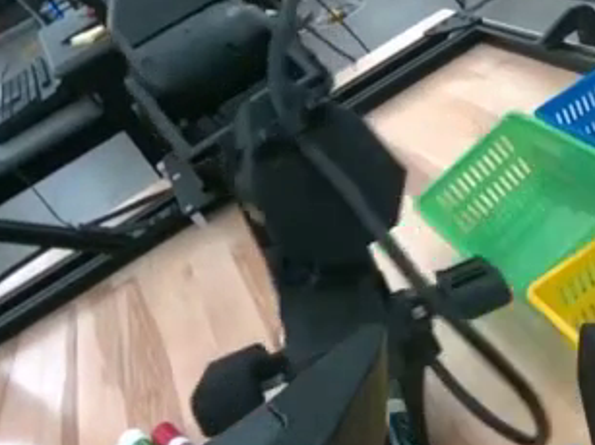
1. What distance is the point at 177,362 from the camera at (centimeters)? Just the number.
57.3
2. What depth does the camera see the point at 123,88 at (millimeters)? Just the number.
1129
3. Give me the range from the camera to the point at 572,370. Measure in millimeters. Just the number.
357
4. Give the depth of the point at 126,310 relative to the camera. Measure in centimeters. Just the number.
69.2
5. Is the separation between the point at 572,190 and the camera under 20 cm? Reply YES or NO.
NO
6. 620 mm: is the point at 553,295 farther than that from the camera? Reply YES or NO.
NO
